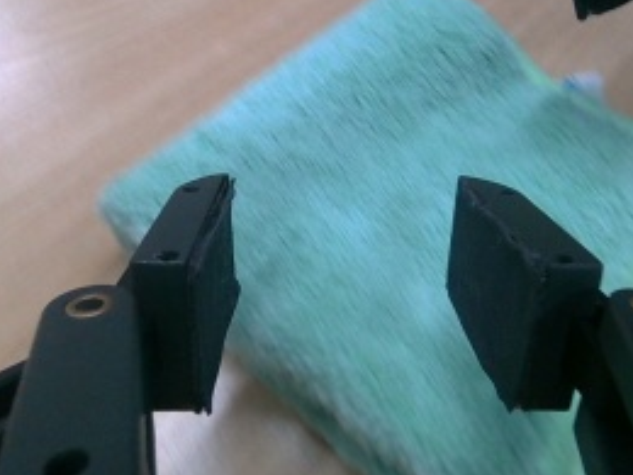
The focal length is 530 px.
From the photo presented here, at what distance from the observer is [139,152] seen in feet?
0.549

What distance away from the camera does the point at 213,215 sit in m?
0.090

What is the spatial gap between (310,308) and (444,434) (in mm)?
37

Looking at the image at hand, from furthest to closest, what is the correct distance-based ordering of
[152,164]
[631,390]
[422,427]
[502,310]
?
1. [152,164]
2. [422,427]
3. [502,310]
4. [631,390]

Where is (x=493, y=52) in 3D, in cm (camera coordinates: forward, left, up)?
(16.4, -5.5, 5.8)

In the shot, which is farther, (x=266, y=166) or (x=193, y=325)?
(x=266, y=166)

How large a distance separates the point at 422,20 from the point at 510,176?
5.5 centimetres

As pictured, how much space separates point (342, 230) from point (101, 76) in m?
0.112

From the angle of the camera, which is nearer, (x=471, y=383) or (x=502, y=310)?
(x=502, y=310)

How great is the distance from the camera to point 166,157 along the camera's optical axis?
13.2 centimetres

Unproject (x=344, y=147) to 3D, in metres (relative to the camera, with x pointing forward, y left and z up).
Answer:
(0.146, -0.008, 0.025)

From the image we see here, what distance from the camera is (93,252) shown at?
0.148 metres

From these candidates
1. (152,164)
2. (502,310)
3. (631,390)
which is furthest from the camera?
(152,164)

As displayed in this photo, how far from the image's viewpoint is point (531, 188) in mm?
149

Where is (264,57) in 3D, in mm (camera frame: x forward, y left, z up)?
(194, 19, 67)

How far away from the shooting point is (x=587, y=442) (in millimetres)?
72

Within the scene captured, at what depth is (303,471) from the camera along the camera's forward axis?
4.76 inches

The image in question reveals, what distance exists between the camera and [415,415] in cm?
10.5

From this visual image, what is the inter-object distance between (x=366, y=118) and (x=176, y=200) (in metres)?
0.076

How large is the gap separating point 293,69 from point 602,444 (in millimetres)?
121

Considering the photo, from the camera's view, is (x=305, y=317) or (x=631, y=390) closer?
(x=631, y=390)

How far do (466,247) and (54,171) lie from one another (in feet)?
0.420

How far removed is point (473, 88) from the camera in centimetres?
16.2
